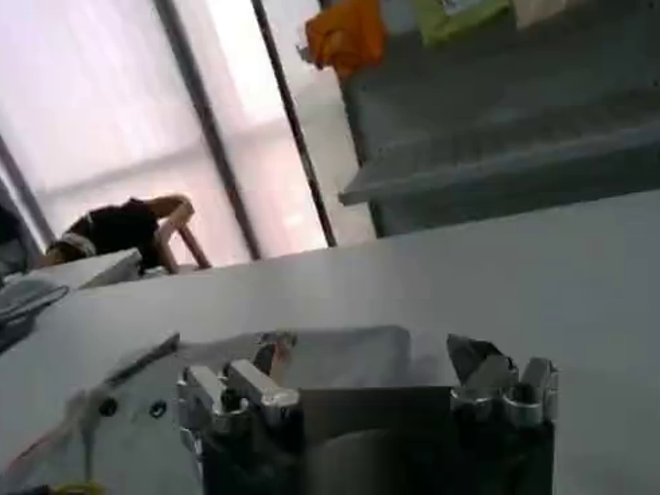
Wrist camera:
Using depth, how far is point column 386, row 285 from point column 272, row 191? I need it in cm.
My estimate is 154 cm.
Camera-to-point column 31, row 90 range? I need it in cm.
216 cm or so.
how far point column 448, row 289 from point column 277, row 141
I need it in cm.
Best guess: 154 cm.
From the camera, how far is point column 277, row 141? I need it in cm.
Looks like 185 cm.
From the camera's viewpoint, is point column 55, row 236 closer in than point column 272, row 191?
No
Depth to point column 386, row 285, please. I need it in cm.
Roughly 47 cm from the viewpoint.
